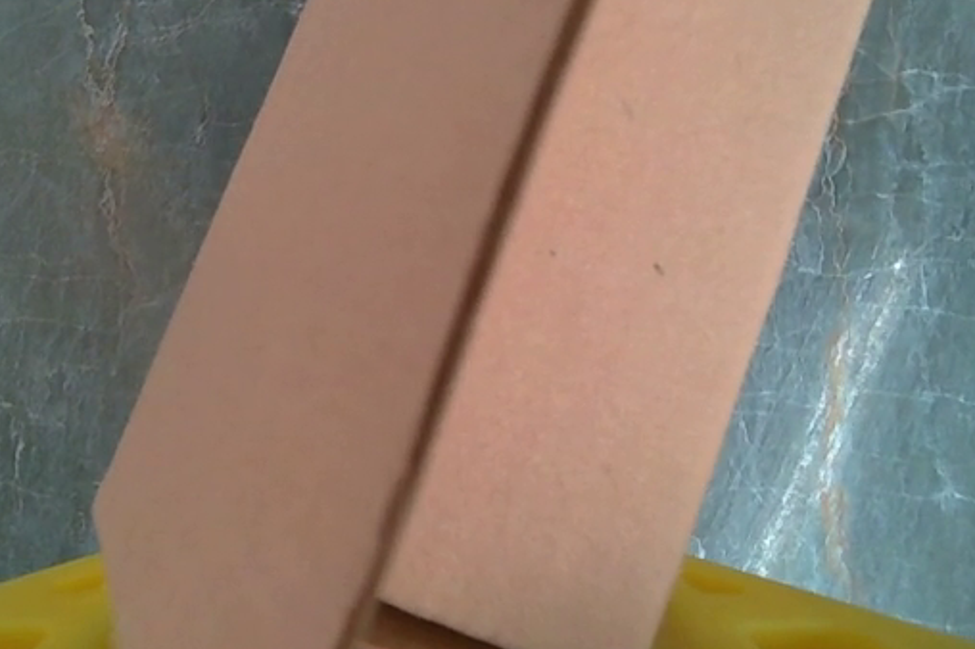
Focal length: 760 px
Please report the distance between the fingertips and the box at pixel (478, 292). 4.7 cm
